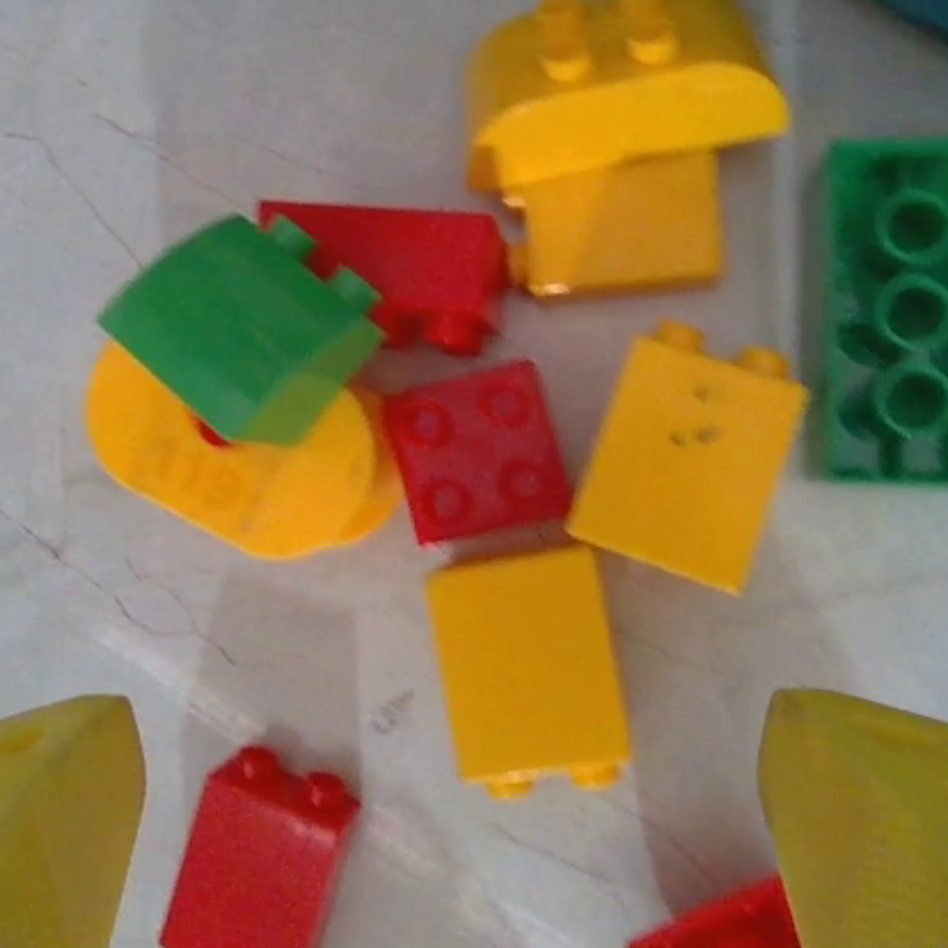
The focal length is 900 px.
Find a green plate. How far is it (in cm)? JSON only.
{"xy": [919, 307], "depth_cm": 16.5}
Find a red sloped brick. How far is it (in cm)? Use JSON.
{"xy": [257, 848], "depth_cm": 18.5}
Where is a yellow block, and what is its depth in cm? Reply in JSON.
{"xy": [530, 660], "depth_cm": 16.2}
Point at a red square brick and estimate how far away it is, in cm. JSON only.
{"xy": [472, 449], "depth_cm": 17.9}
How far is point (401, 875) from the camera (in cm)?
19.4
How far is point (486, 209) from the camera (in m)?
0.201
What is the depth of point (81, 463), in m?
0.217
